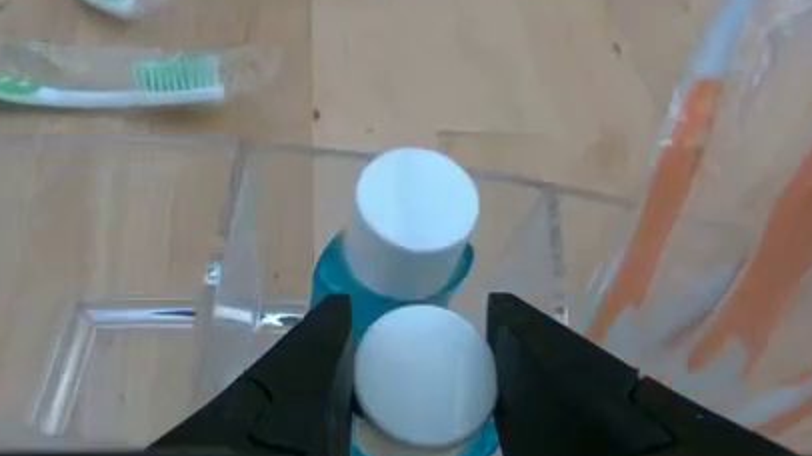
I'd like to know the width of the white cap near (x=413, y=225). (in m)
0.020 m.
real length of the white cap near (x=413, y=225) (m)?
0.028 m.
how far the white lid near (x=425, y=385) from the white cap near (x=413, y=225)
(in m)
0.029 m.
